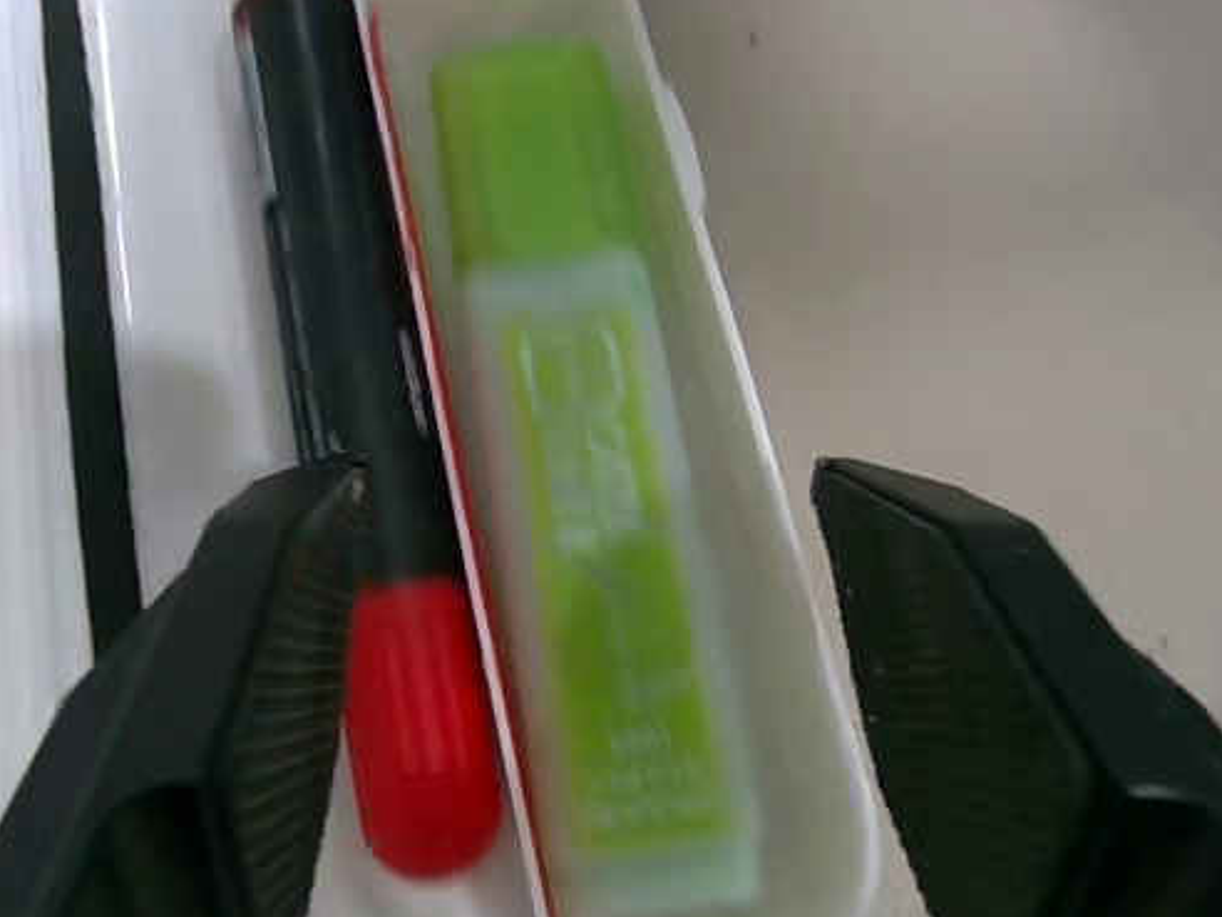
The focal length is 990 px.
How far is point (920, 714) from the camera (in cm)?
8.0
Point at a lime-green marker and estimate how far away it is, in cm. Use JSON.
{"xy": [572, 428], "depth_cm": 11.6}
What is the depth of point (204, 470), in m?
0.141
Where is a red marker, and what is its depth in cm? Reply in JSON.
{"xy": [418, 714], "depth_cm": 10.8}
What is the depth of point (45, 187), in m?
0.153
